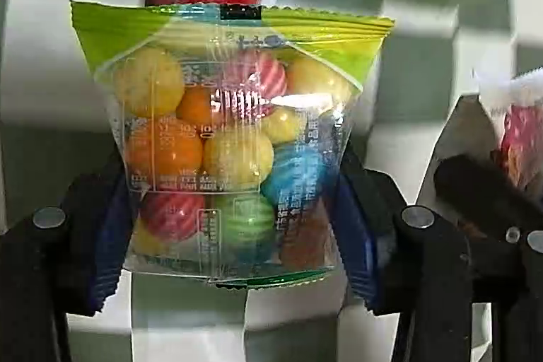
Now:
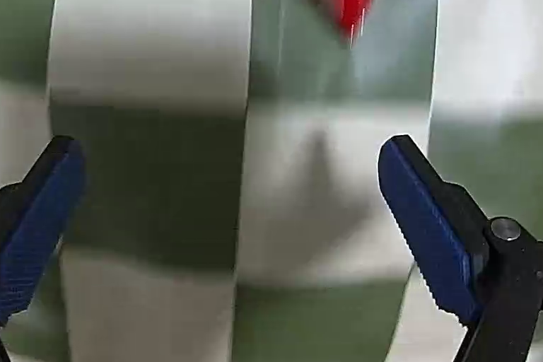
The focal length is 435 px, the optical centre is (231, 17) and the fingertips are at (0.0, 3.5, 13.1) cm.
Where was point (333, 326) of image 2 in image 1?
[208, 283]
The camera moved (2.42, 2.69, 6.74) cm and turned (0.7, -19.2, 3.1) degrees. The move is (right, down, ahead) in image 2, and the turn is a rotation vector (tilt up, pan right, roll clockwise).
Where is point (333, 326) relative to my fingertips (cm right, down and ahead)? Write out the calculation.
In image 1: (208, 283)
Lens distortion: too large to triangulate
Depth by eye ≈ 14.9 cm
Right of the camera ≈ 4.4 cm
Down from the camera ≈ 13.3 cm
Offset = (right, down, depth) - fingertips = (4.4, 13.3, 14.9) - (0.0, 3.5, 13.1) = (4.4, 9.8, 1.8) cm
Would closing now pinch that exact spot? no
